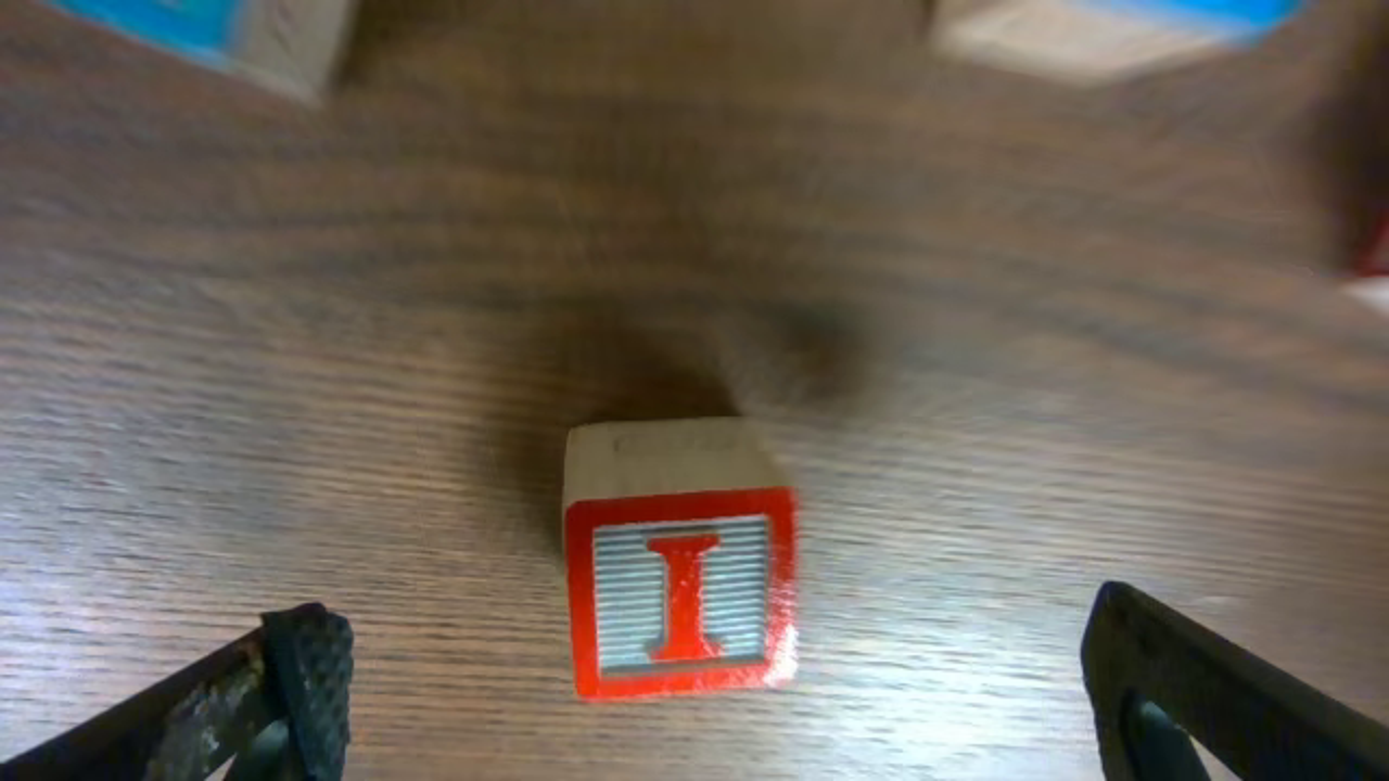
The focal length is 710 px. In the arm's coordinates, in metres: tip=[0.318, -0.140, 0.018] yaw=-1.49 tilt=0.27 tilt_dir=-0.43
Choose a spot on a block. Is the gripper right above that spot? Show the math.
Block: pixel (678, 487)
Spot straight below the gripper: (688, 640)
Error right in the picture: about -0.001 m
Error up in the picture: about 0.022 m
Picture right, in the arm's axes = (cos(yaw), sin(yaw)) = (cos(-1.49), sin(-1.49)) = (0.081, -0.997)
Picture up, in the arm's axes = (-sin(yaw), cos(yaw)) = (0.997, 0.081)
Move = error right * picture right + error up * picture up = -0.001 * (0.081, -0.997) + 0.022 * (0.997, 0.081) = (0.022, 0.003) m
Goal = tip + move = (0.318, -0.140) + (0.022, 0.003) = (0.340, -0.137) m
Length of the move = sqrt(0.022^2 + 0.003^2) = 0.022 m
Lined up (within 0.02 m)? 0.022 >= 0.02, so no
